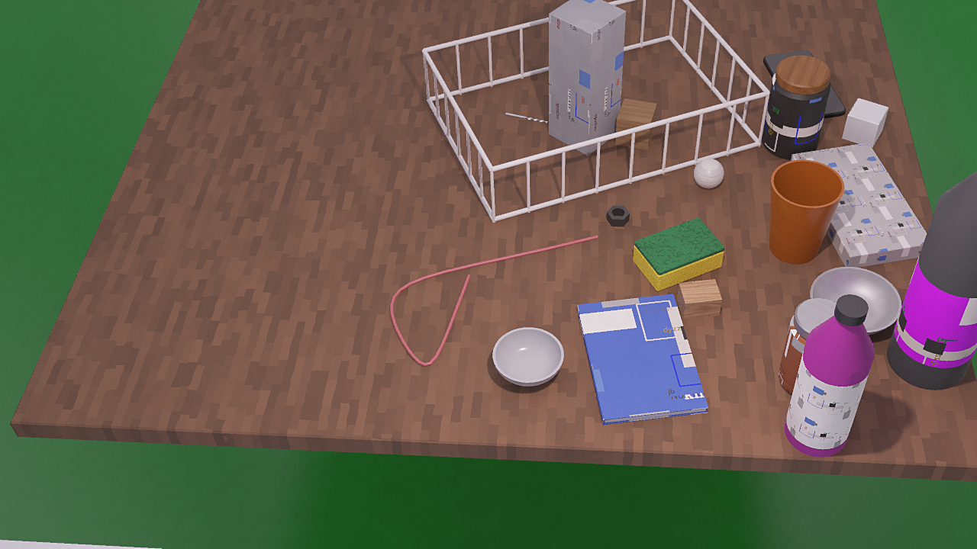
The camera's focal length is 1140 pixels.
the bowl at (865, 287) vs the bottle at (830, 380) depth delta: 0.24 m
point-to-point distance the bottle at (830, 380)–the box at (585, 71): 0.55 m
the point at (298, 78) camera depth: 1.72 m
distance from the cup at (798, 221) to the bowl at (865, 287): 0.12 m
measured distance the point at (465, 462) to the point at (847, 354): 1.02 m
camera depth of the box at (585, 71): 1.48 m
